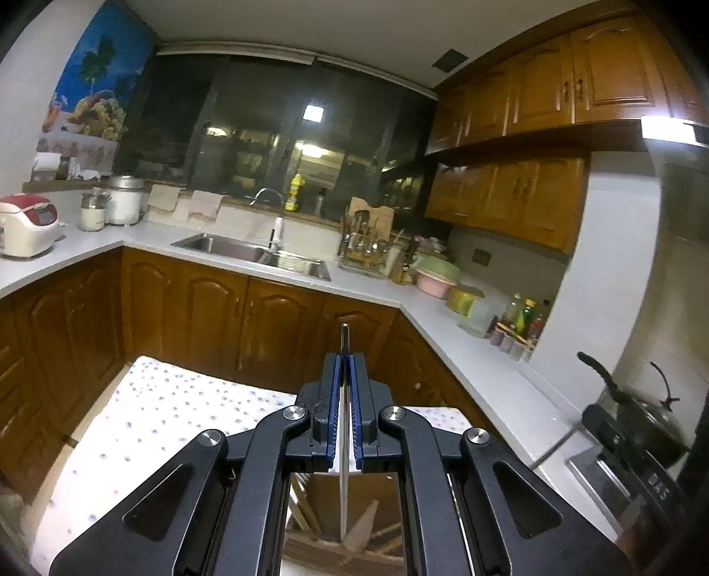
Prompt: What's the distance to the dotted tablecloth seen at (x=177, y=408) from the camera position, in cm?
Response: 39.0 cm

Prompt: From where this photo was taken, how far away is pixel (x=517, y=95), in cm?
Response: 77.0 cm

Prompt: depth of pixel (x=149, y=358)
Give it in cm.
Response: 48.1 cm

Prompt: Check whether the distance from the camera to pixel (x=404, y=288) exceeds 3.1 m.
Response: No

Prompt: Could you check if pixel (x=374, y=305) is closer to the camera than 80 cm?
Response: No

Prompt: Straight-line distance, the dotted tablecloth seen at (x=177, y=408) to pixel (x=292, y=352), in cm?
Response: 91.2 cm

